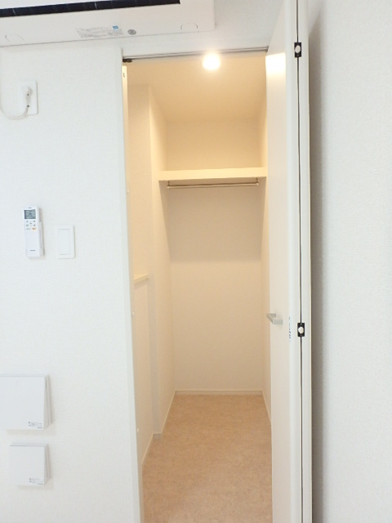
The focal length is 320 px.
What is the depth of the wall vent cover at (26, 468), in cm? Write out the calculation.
Endpoints: (28, 443), (28, 486)
True size ~ 16.0 cm
Apparent size = 486 - 443 = 43 px
Depth = focal length * true size / apparent size = 320 * 16.0 / 43 = 119.1 cm
